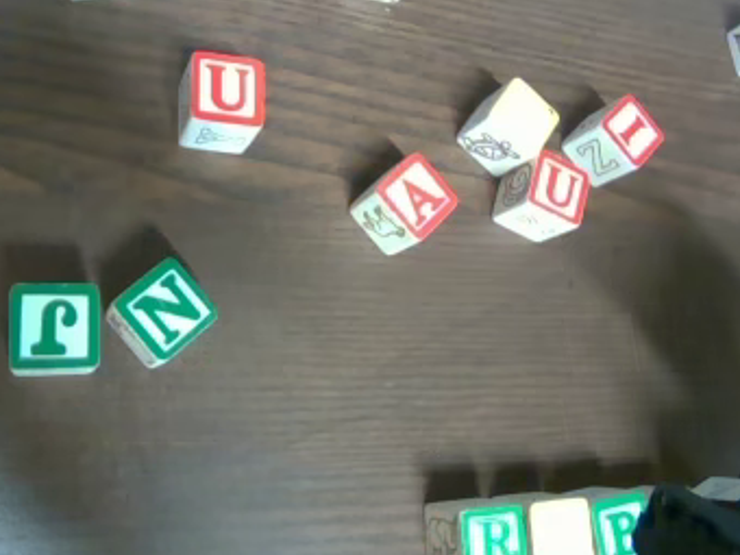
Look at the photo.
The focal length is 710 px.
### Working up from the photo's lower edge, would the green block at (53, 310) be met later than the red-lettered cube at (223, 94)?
No

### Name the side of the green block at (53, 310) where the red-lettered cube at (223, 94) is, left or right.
Right

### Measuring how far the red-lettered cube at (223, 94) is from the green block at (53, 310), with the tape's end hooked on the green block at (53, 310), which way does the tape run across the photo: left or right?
Right

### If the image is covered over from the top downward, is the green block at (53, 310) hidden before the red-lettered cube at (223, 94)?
No

